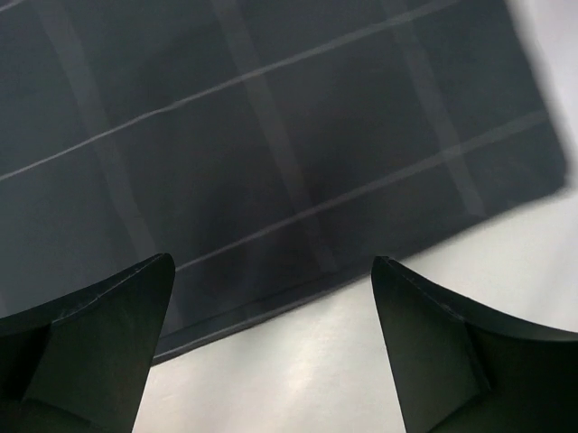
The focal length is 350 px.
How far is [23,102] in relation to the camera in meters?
0.20

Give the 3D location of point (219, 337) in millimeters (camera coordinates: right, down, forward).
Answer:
(-39, 69, 211)

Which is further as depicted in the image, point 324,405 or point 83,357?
point 324,405

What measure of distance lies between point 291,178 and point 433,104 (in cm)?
9.9

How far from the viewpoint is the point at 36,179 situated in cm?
20.1

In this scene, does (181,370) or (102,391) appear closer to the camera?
(102,391)

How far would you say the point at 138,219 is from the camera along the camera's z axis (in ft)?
0.67

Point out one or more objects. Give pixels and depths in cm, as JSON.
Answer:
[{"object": "cloth", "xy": [271, 135], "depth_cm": 20.8}]

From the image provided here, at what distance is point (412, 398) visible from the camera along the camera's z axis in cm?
10.4

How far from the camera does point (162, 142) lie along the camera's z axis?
0.20 meters

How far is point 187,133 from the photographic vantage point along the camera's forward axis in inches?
8.07

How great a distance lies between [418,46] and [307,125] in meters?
0.09

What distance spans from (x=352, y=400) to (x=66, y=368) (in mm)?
188

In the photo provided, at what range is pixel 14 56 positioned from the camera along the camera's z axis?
0.20 meters

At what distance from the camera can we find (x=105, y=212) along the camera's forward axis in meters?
0.20

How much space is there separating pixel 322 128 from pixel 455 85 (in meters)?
0.09

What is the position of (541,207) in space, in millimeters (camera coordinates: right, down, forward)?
(166, -9, 226)

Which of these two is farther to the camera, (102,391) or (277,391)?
(277,391)
